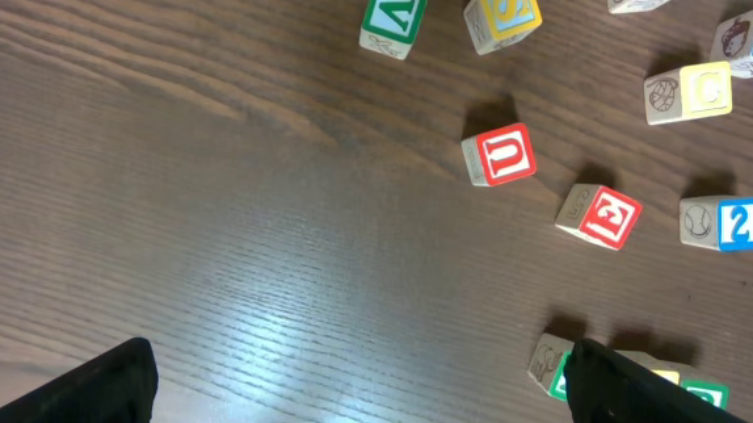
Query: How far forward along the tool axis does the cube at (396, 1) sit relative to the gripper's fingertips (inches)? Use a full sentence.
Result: For the fingertips to be even with the cube at (396, 1), the arm must advance 7.4 inches.
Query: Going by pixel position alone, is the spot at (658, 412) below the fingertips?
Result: Yes.
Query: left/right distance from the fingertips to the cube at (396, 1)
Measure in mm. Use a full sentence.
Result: The lateral offset of the cube at (396, 1) from the gripper fingertips is 22 millimetres right.
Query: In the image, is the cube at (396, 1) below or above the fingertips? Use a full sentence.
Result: The cube at (396, 1) appears above the fingertips in the image.
